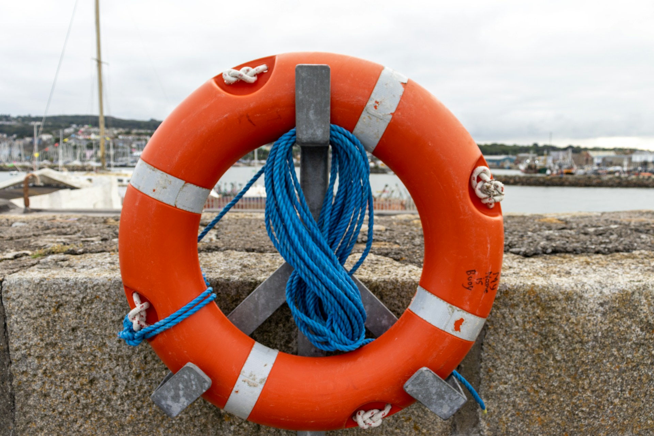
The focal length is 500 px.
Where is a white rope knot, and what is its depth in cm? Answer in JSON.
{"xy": [243, 74], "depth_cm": 95.8}
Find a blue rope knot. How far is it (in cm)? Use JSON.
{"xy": [166, 321], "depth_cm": 96.9}
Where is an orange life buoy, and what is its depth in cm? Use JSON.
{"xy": [391, 142], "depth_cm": 98.7}
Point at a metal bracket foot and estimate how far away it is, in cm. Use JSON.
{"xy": [436, 392], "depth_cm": 95.9}
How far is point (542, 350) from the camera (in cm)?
114.1
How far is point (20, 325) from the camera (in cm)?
110.4
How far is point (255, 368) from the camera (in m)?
0.980
